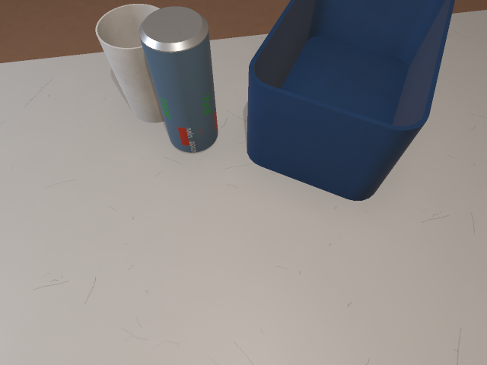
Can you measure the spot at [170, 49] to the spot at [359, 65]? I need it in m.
0.27 m
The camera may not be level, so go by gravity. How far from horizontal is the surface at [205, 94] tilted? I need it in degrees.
90°
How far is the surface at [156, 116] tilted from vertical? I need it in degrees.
3°
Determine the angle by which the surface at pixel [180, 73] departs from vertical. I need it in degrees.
0°
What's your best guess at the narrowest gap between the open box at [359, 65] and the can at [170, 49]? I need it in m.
0.03 m
